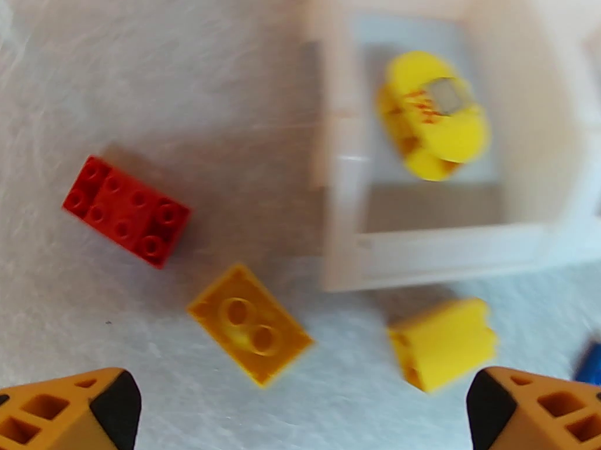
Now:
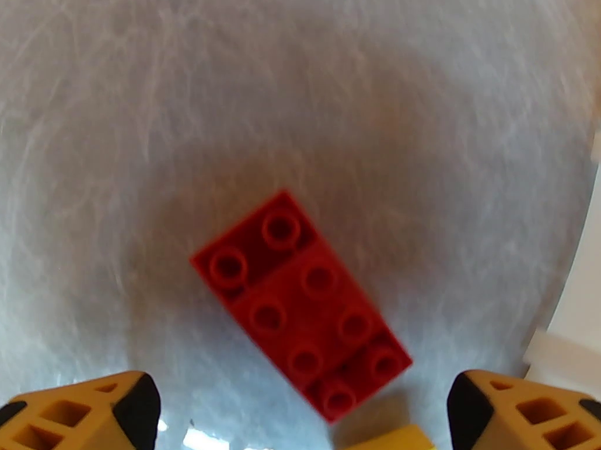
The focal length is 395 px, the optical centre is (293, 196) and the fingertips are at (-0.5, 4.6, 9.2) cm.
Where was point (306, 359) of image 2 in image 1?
[123, 229]
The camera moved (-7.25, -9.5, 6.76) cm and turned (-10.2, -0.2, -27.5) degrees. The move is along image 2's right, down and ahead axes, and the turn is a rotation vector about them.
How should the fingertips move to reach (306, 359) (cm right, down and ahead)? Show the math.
Match in image 1: (123, 229)
Lens distortion: small
With the camera's turn undone = (123, 229) rotated by (10.2, 0.2, 27.5) degrees = (142, 78)
Parallax in y = 78 − 359 = -281 px
Pixels from centre = 78 − 196 = -118 px
Depth = (focal length × move down − pixels from centre × move ahead) ÷ parallax = (395 × (-9.5) − (-118) × 6.76) ÷ (-281) = (-3752.5 − (-797.68)) ÷ (-281) = -2954.82 ÷ (-281) = 10.5 cm
Right of the camera ≈ 0.4 cm
Down from the camera ≈ 4.6 cm
From the fingertips = (right, down, depth) − fingertips = (0.4, 4.6, 10.5) − (-0.5, 4.6, 9.2) = (0.9, 0.0, 1.3) cm
Would closing now pinch that exact spot? maybe
